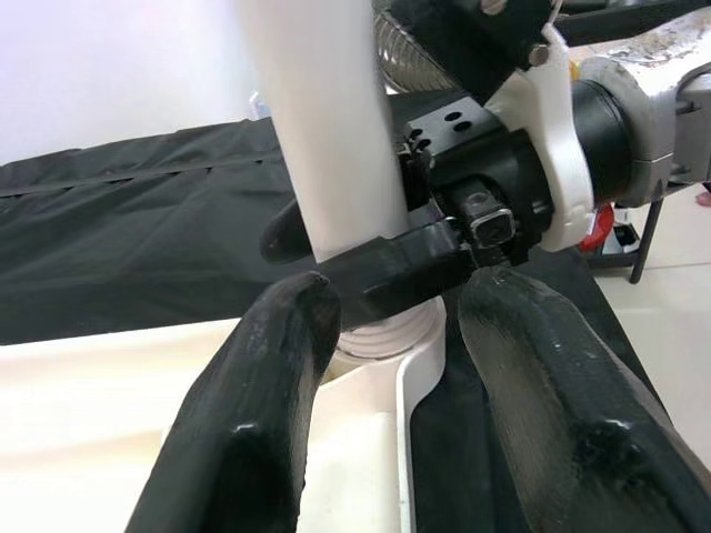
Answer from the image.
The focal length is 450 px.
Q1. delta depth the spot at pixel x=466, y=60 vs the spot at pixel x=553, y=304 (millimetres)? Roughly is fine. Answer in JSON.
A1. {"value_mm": 44}

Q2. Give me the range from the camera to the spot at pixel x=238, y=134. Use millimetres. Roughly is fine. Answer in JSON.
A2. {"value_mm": 494}

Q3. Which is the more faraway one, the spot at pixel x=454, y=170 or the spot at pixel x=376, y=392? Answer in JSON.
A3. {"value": "spot at pixel x=376, y=392"}

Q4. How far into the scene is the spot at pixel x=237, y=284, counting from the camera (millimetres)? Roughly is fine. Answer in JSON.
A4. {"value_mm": 273}

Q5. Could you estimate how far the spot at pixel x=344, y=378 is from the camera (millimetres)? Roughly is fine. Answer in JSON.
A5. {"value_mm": 171}

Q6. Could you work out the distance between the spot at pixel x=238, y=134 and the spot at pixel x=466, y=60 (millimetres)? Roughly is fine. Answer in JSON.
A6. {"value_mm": 420}

